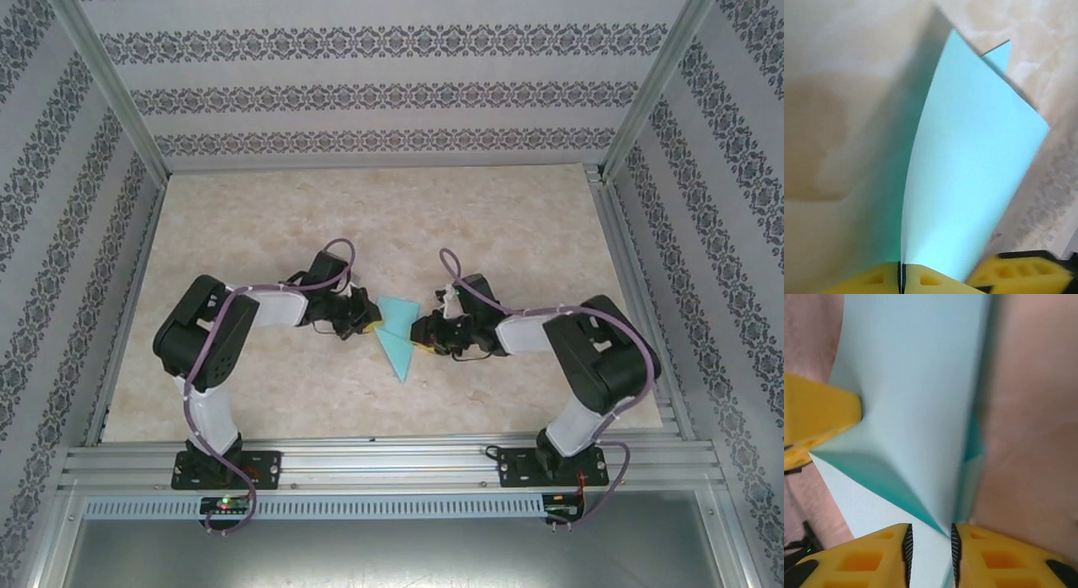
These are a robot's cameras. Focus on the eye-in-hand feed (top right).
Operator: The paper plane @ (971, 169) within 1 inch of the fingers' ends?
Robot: No
